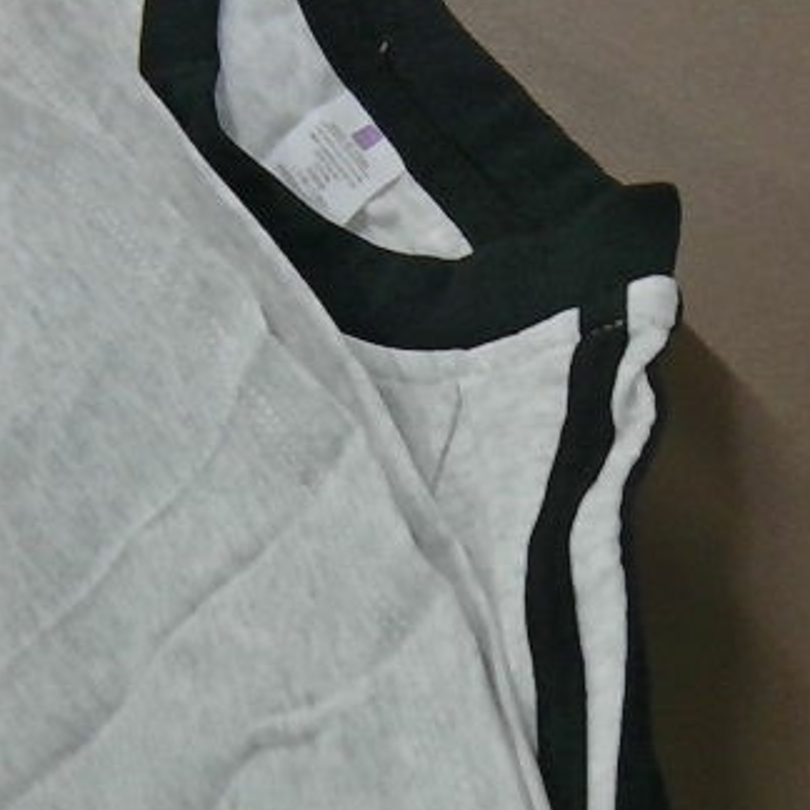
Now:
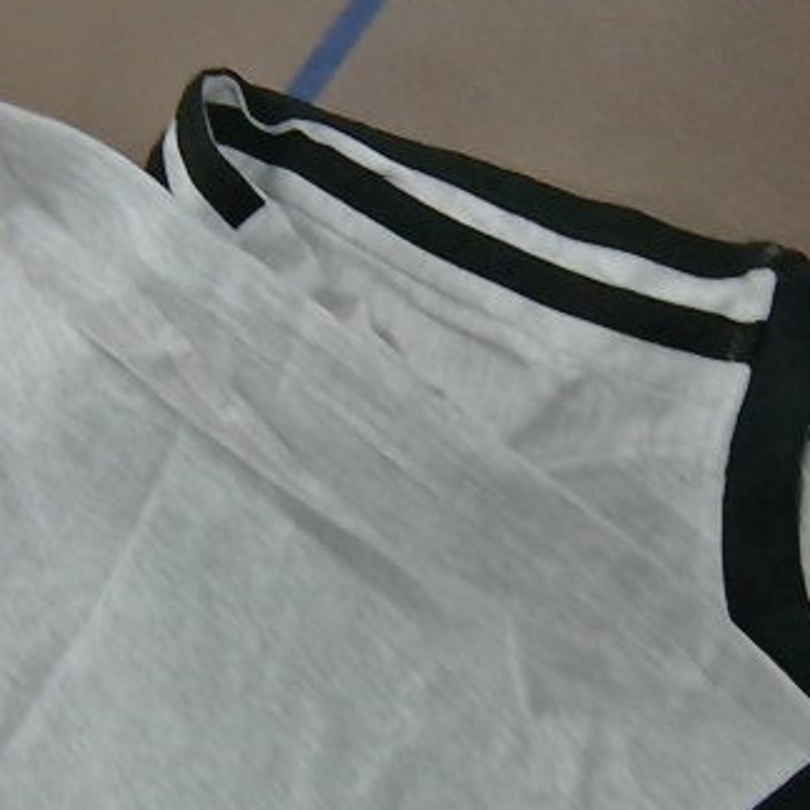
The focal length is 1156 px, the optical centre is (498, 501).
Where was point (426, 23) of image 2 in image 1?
out of view
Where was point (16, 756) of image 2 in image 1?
out of view
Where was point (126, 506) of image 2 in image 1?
out of view
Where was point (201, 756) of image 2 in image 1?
out of view
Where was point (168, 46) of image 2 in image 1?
out of view
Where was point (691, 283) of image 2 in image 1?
out of view
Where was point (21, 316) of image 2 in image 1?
out of view
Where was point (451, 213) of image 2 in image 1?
out of view
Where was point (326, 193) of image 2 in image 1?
out of view
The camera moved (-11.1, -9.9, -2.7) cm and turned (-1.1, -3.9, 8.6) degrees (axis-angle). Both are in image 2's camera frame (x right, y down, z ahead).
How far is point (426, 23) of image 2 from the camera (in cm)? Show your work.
In image 1: out of view, so can't triangulate
Depth ≈ 32.5 cm
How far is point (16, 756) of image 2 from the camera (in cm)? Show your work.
In image 1: out of view, so can't triangulate
Depth ≈ 35.6 cm
